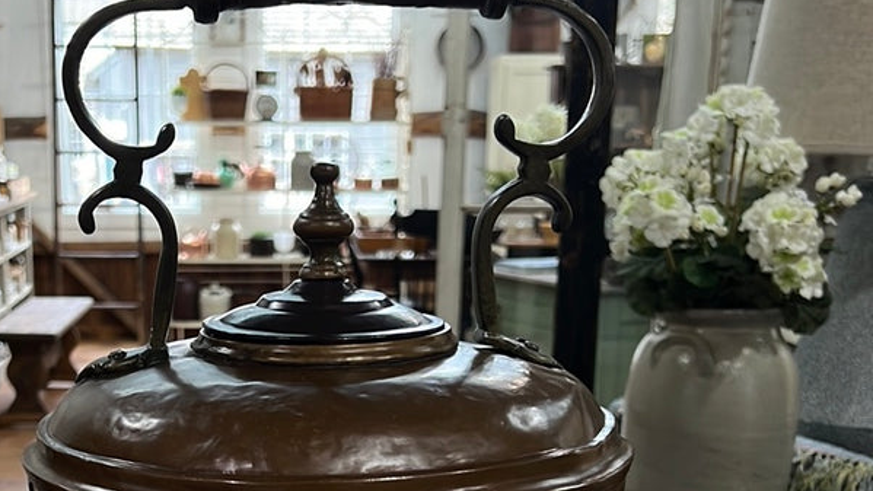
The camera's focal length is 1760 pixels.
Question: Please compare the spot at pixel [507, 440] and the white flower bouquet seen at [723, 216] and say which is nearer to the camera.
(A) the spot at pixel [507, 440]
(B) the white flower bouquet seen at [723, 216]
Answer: (A)

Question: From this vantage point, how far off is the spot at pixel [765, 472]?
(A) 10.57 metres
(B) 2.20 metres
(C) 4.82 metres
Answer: (B)

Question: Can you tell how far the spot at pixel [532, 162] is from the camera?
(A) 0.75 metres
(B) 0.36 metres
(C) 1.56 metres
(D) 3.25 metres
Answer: (C)

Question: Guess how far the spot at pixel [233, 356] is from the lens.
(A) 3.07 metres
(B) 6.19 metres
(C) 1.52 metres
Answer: (C)

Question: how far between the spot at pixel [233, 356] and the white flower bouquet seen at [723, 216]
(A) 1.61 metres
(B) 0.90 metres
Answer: (B)

